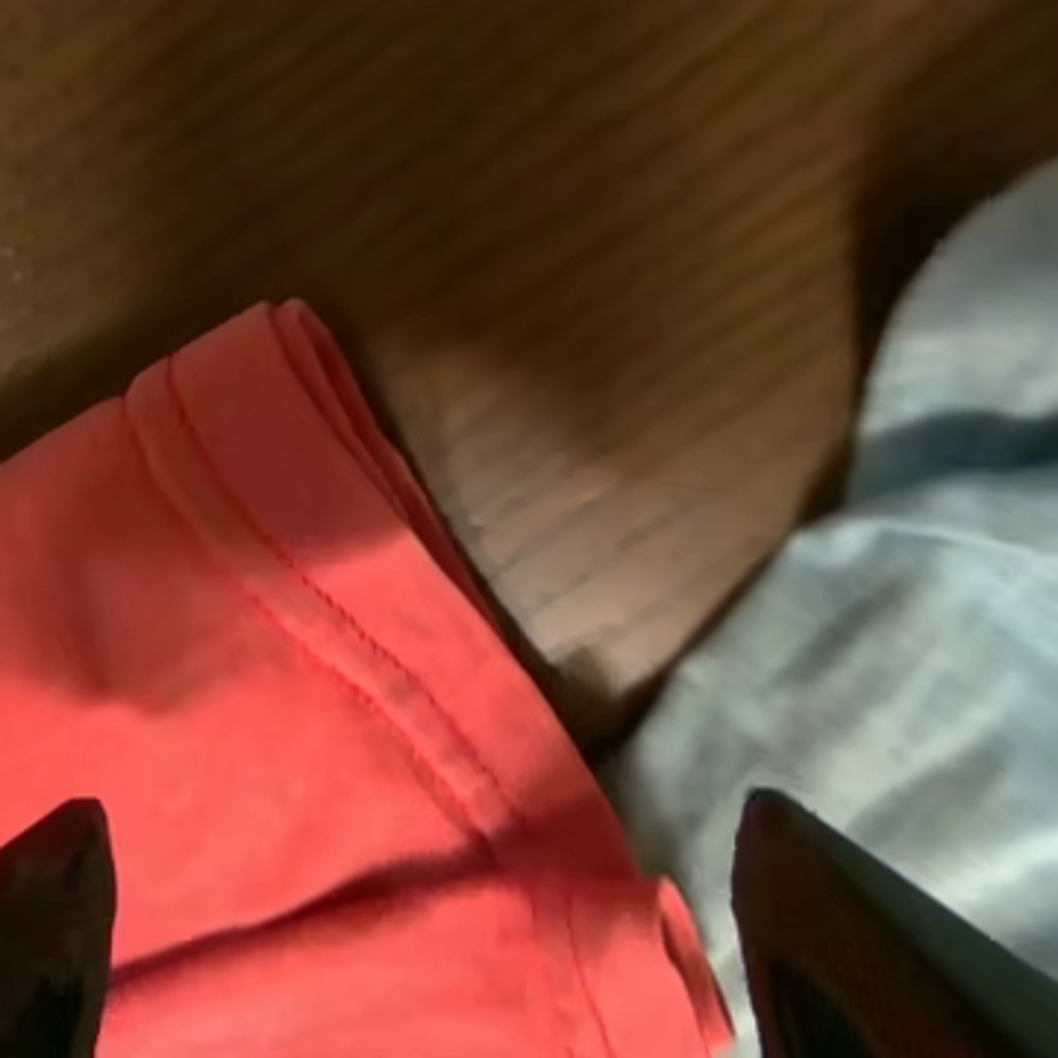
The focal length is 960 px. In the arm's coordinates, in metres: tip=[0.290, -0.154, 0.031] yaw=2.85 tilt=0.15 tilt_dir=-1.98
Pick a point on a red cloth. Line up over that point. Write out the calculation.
Red cloth: pixel (168, 633)
Where the gripper would land: (413, 707)
Offset right in the image ≈ -0.032 m
Offset up in the image ≈ 0.010 m
Image right, in the arm's axes = (cos(yaw), sin(yaw)) = (cos(2.85), sin(2.85)) = (-0.958, 0.287)
Image up, in the arm's axes = (-sin(yaw), cos(yaw)) = (-0.287, -0.958)
Move = offset right * image right + offset up * image up = -0.032 * (-0.958, 0.287) + 0.010 * (-0.287, -0.958) = (0.028, -0.019) m
Target = tip + move = (0.290, -0.154) + (0.028, -0.019) = (0.318, -0.173) m
Distance to move = sqrt(0.028^2 + (-0.019)^2) = 0.034 m
Lined up before moving (within 0.02 m)? 0.034 >= 0.02, so no
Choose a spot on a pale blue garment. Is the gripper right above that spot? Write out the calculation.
Pale blue garment: pixel (1030, 665)
Where the gripper would land: (413, 707)
Offset right in the image ≈ 0.082 m
Offset up in the image ≈ 0.007 m
Image right, in the arm's axes = (cos(yaw), sin(yaw)) = (cos(2.85), sin(2.85)) = (-0.958, 0.287)
Image up, in the arm's axes = (-sin(yaw), cos(yaw)) = (-0.287, -0.958)
Move = offset right * image right + offset up * image up = 0.082 * (-0.958, 0.287) + 0.007 * (-0.287, -0.958) = (-0.081, 0.017) m
Target = tip + move = (0.290, -0.154) + (-0.081, 0.017) = (0.209, -0.137) m
Distance to move = sqrt((-0.081)^2 + 0.017^2) = 0.083 m
Lined up (within 0.02 m)? 0.083 >= 0.02, so no
